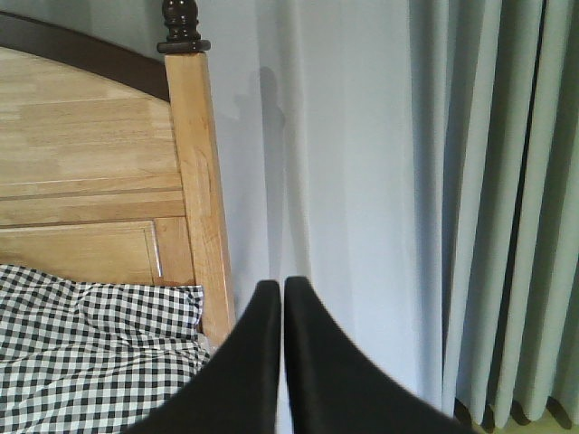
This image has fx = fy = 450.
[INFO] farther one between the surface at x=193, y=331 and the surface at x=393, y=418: the surface at x=193, y=331
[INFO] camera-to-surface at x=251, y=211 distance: 98.9cm
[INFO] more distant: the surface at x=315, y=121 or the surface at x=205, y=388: the surface at x=315, y=121
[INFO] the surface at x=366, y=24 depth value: 86.3cm
